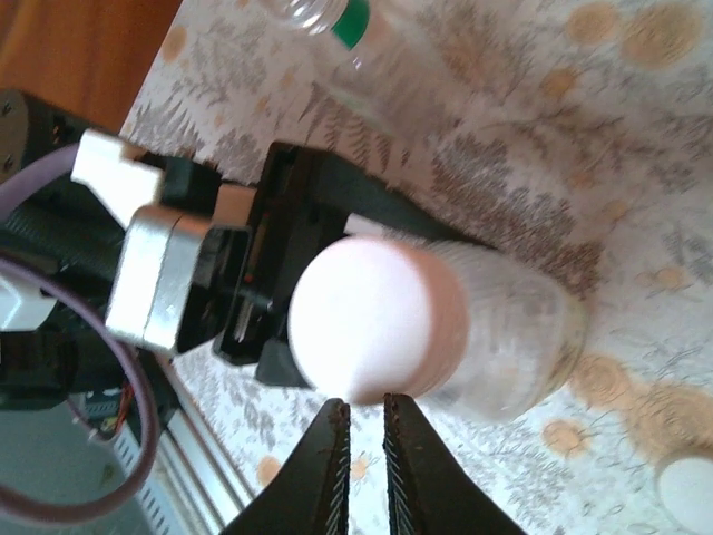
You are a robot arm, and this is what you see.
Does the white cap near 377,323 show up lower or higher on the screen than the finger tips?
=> In the photo, the white cap near 377,323 appears higher than the finger tips.
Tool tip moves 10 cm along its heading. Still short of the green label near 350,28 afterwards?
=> yes
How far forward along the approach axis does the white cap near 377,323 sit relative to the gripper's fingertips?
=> Something like 10 mm.
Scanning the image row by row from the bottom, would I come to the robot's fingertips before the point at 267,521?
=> No.
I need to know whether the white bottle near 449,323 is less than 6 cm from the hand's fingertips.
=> yes
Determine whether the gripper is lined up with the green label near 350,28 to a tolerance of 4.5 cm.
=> no
